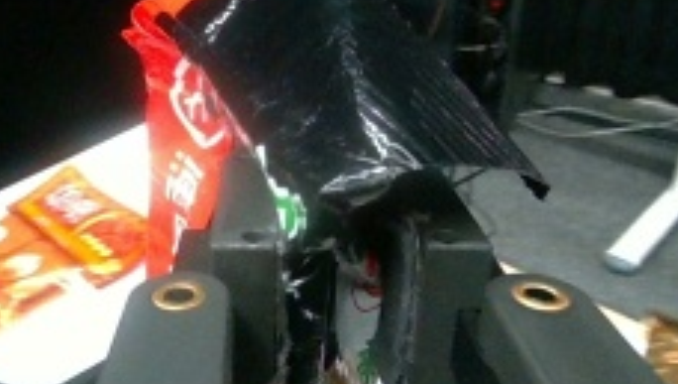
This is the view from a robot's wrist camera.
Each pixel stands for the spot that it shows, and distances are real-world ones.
> Give me the direct distance from the point at <370, 233> to the point at <84, 192>.
Close to 62 centimetres.
> So how far away from us is the point at <108, 69> in this picture?
I'd say 143 centimetres.
> What is the depth value of the point at <628, 218>?
Somewhere near 171 centimetres.
> Between the point at <370, 233> and the point at <646, 254>, what's closest to the camera?
That's the point at <370, 233>.
> Tell me the distance from the camera to the point at <84, 192>.
Approximately 65 centimetres.
> Is the point at <209, 93> set back farther from the camera than the point at <515, 111>? Write 1 for yes and 0 for no.
0
> I'm wondering how far the point at <209, 93> is from the point at <628, 218>.
About 175 centimetres, straight-line.
